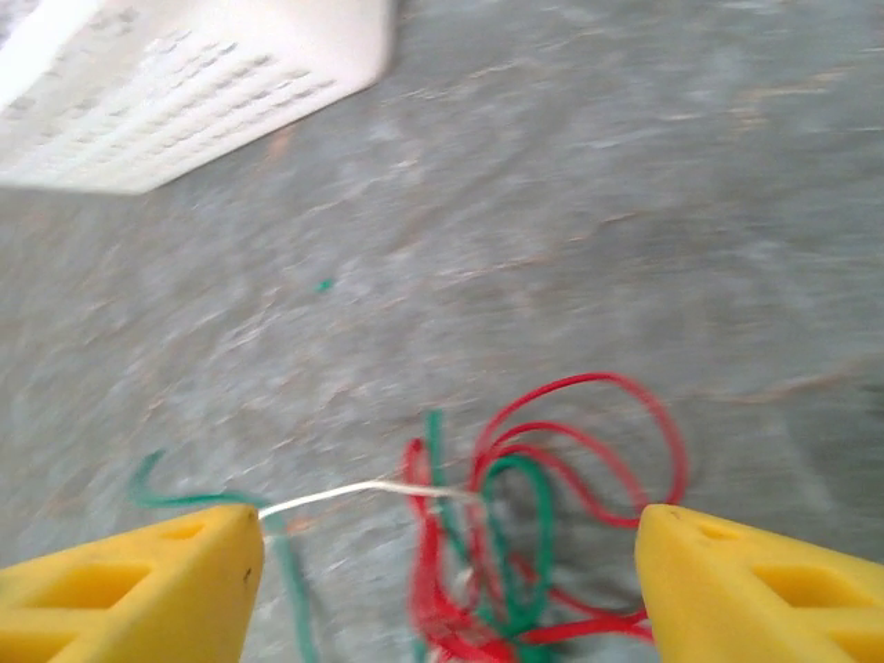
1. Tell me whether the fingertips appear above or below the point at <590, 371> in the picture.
below
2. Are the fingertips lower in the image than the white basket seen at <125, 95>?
yes
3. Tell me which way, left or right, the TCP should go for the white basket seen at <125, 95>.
left
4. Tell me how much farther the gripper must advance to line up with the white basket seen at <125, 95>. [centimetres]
13
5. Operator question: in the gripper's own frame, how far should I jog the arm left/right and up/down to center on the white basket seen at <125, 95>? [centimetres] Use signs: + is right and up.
(-11, 6)
